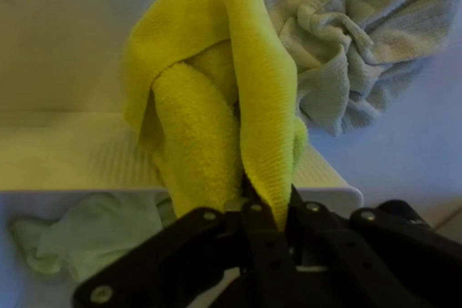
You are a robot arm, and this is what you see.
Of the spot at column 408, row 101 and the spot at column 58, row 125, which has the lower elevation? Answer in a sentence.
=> The spot at column 408, row 101 is lower.
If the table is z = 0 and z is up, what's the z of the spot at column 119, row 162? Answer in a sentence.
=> Its height is 114 mm.
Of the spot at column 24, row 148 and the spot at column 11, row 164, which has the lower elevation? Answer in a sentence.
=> It's the spot at column 24, row 148.
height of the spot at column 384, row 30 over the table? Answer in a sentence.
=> Its height is 17 mm.
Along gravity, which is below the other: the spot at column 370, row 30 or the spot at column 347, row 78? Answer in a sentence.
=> The spot at column 370, row 30 is lower.
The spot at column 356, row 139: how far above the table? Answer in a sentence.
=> Its height is 0 mm.
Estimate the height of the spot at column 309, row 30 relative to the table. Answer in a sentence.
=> It's 23 mm up.
